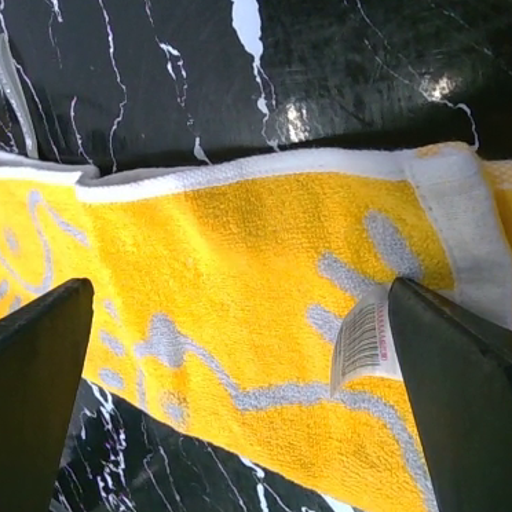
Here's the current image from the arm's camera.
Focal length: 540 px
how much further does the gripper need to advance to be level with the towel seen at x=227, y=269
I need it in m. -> roughly 0.023 m
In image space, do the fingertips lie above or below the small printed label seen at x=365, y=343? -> above
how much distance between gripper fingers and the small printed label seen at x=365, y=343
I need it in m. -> roughly 0.038 m
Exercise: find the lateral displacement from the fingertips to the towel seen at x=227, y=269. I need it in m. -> left by 0.004 m
